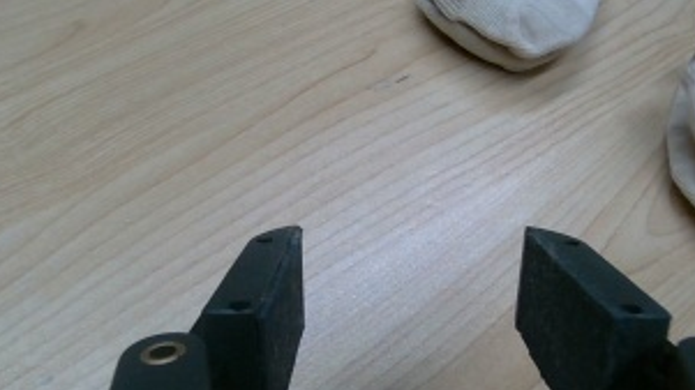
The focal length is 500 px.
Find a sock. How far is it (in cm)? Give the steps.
Location: (513, 8)
Opposite edges: (428, 16), (592, 16)
Apparent size = 592 − 428 = 164 px
True size ≈ 6.8 cm
Distance from the camera = focal length × true size ÷ apparent size = 500 × 6.8 ÷ 164 = 20.7 cm
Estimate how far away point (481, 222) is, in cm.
16.8
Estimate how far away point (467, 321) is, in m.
0.15
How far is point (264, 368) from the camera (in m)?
0.07
